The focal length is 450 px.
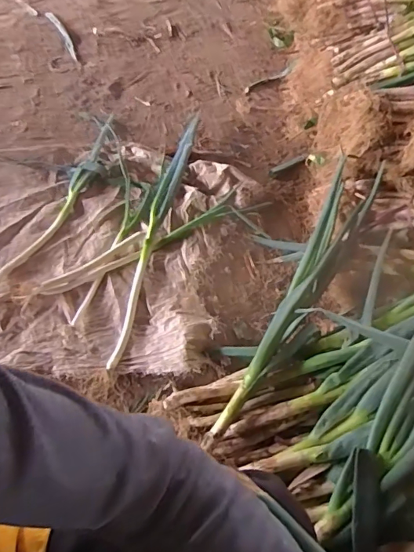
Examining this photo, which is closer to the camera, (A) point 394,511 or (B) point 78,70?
(A) point 394,511

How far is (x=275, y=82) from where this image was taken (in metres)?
1.855

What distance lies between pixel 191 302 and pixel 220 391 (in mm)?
264

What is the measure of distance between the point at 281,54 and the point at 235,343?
1521mm

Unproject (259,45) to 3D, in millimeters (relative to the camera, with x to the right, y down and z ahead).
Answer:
(241, -1045, 2001)

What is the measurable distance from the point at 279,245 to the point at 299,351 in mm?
365

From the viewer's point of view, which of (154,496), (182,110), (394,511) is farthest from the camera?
(182,110)

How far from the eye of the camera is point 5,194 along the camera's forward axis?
1352 millimetres

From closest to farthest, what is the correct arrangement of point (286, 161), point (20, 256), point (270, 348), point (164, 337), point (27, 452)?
1. point (27, 452)
2. point (270, 348)
3. point (164, 337)
4. point (20, 256)
5. point (286, 161)

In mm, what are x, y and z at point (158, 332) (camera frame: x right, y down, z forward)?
(-112, 131, 1051)

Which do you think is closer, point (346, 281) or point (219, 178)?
point (346, 281)

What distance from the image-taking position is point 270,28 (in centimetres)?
210.5

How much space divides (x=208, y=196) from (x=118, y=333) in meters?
0.487

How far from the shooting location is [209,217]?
1268mm

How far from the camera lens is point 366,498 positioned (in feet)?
2.347

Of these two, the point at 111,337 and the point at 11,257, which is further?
the point at 11,257

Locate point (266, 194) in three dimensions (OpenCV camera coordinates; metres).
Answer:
(0.183, -0.253, 1.371)

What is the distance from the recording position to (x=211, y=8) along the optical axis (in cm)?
219.4

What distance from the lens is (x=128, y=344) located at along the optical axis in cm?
103.6

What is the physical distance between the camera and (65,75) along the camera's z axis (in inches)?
70.49

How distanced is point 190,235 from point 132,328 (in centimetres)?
32.7

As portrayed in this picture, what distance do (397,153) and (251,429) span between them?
0.871m

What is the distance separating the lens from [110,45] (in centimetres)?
194.8
